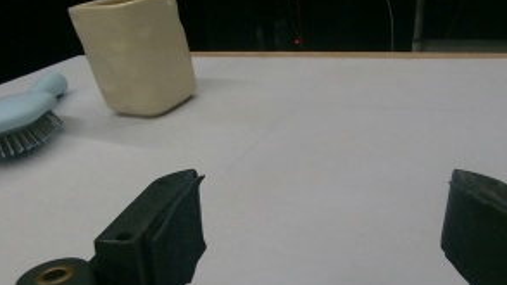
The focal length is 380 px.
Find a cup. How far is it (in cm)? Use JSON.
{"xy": [135, 50], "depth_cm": 34.1}
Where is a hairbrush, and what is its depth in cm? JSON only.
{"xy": [9, 120], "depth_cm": 30.6}
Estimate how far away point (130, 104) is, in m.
0.374
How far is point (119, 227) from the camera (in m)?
0.072
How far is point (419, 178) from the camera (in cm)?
24.1
